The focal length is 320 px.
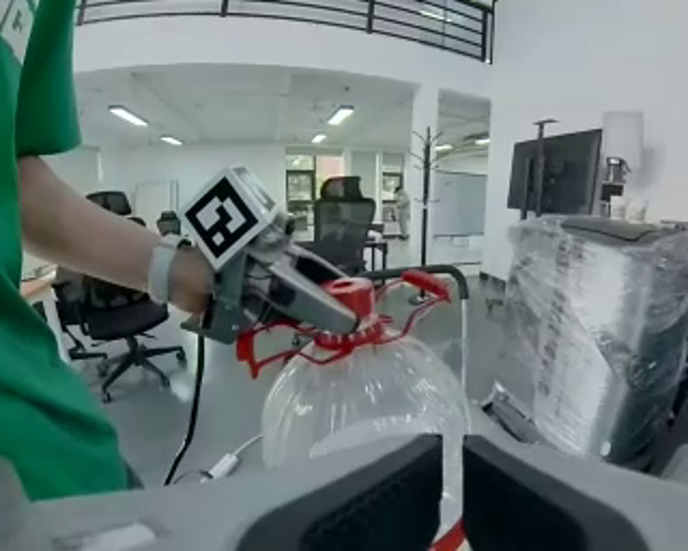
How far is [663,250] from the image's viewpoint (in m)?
0.621

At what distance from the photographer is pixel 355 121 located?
18.819 ft

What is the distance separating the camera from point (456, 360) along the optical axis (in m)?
1.284

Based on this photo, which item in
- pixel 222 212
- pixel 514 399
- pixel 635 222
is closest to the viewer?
pixel 222 212

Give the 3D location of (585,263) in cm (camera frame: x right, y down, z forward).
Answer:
(72.3, -3.8, 80.4)

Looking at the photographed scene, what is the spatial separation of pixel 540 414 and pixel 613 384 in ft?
1.053

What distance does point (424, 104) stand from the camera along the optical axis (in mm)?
3205

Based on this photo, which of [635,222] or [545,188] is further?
[545,188]

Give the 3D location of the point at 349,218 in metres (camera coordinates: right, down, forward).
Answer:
(0.028, -0.378, 2.203)

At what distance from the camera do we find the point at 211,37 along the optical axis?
2.715 m

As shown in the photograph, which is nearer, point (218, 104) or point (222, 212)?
point (222, 212)

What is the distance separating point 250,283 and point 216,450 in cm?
148.2

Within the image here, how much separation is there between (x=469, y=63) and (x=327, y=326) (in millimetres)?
4006

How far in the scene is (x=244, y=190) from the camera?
28.5 cm

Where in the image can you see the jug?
(362, 416)

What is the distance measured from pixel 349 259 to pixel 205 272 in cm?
191.7

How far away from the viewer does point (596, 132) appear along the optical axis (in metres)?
1.694

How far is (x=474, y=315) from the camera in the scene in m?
2.777
